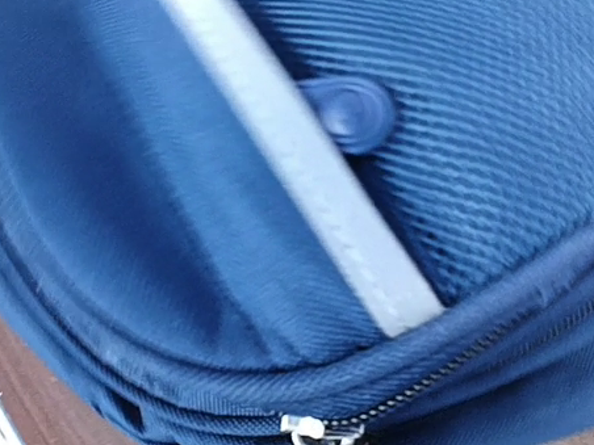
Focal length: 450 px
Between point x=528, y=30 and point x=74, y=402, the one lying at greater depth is point x=74, y=402.
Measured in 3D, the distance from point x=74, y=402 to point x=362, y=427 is 8 in.
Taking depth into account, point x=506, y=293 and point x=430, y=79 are 2 in apart.
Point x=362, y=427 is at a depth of 3 in.
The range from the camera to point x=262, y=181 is 4 in.
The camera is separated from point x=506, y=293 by 3 in.
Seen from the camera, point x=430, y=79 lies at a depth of 4 in.
